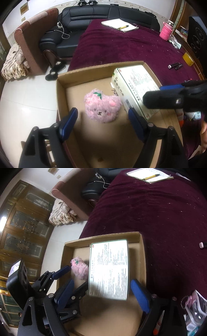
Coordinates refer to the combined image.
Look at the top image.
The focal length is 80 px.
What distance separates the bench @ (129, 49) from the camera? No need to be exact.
Approximately 10 inches
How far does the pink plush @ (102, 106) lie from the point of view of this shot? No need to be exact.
Approximately 4 inches
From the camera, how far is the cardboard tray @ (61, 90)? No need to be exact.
Approximately 5 inches
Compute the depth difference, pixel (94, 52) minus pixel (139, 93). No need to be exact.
Approximately 4 inches
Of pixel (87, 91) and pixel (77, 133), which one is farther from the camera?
Pixel (87, 91)
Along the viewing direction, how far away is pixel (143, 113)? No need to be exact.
Approximately 4 inches
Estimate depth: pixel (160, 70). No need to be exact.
Approximately 9 inches
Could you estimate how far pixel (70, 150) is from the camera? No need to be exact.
Approximately 3 inches
